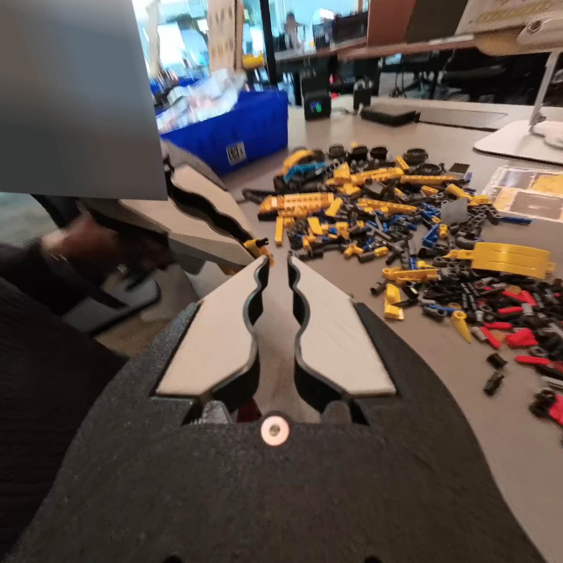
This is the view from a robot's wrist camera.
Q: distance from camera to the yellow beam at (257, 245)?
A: About 165 millimeters.
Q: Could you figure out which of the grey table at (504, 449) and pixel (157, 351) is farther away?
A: The grey table at (504, 449).
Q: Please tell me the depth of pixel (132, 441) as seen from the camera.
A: About 54 millimeters.
